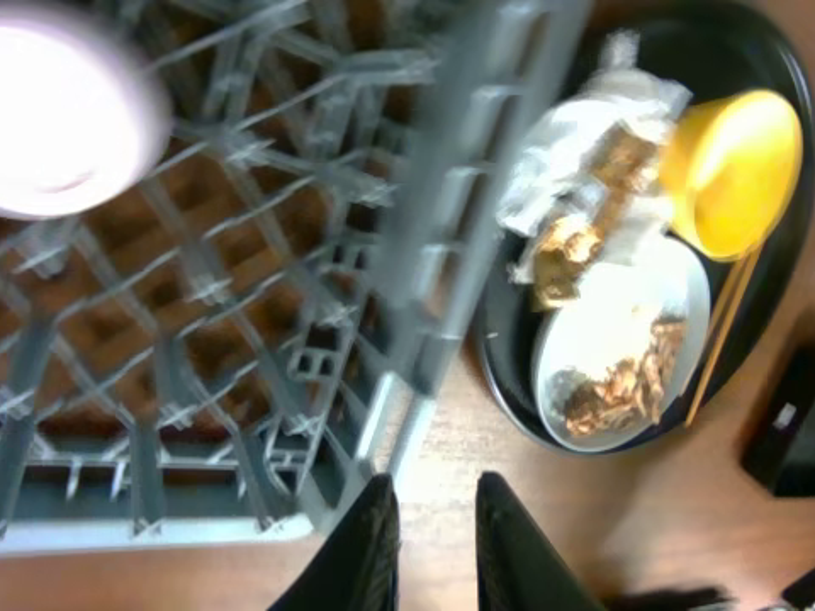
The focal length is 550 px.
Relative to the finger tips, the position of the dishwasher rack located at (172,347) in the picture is higher.
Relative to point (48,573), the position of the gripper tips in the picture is higher.
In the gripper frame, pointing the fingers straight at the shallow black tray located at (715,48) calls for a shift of 20.0 centimeters right and 6.6 centimeters up.
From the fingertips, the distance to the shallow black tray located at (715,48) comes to 42.9 centimeters.
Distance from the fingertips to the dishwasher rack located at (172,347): 22.8 centimeters.
